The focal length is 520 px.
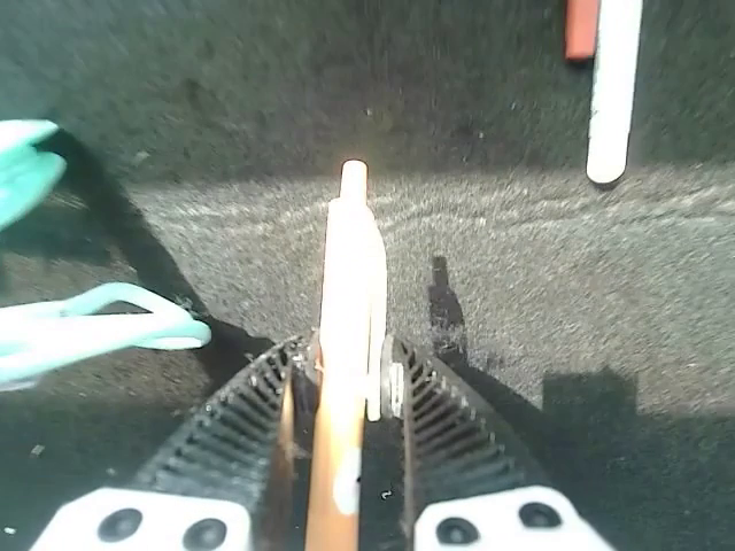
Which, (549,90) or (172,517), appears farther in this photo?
(549,90)

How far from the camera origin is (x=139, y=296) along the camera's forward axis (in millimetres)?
217

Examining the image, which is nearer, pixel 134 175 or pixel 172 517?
pixel 172 517

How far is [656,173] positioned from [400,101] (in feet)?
0.343

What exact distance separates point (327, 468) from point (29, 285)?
180mm

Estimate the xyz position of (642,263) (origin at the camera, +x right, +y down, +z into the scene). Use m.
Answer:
(0.103, -0.005, 0.209)

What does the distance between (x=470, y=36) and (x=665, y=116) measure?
8.2cm

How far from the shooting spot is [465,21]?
202mm

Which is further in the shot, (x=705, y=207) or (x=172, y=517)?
(x=705, y=207)

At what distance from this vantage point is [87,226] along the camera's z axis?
0.222 metres

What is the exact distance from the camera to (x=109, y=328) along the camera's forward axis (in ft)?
0.541

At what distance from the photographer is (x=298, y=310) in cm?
22.0

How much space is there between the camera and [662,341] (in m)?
0.212

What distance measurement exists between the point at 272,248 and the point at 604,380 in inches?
5.87

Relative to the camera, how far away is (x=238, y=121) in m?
0.212

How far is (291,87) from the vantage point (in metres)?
0.209

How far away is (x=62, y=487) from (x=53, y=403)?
41 millimetres

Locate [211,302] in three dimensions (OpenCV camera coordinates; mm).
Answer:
(-74, 11, 222)

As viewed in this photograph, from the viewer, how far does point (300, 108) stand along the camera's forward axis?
0.689ft

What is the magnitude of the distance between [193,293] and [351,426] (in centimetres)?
12.5

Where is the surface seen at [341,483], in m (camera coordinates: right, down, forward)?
(-0.010, 0.049, 0.122)
